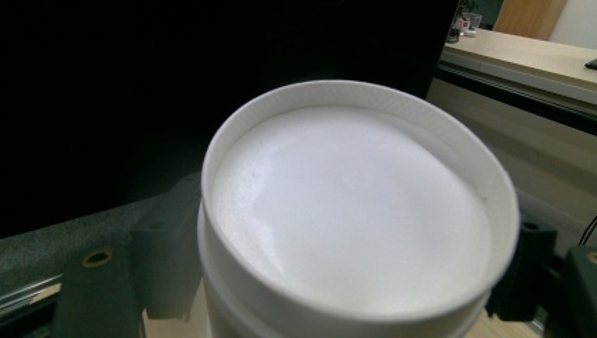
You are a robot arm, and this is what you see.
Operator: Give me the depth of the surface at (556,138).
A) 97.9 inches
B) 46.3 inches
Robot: B
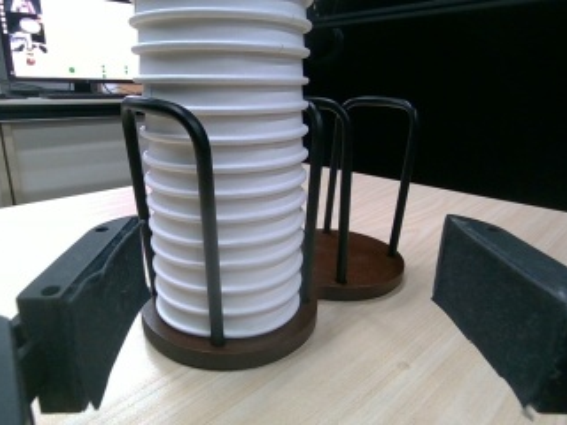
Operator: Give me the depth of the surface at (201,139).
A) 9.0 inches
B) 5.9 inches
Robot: B
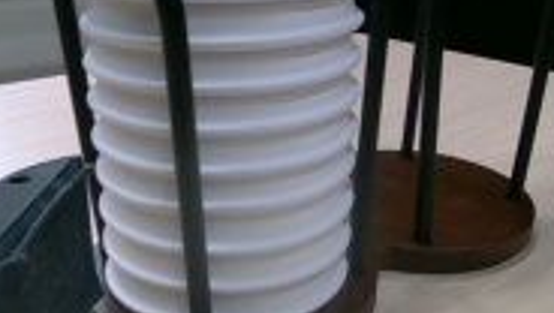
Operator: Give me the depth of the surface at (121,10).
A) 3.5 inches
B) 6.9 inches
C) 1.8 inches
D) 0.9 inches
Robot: B
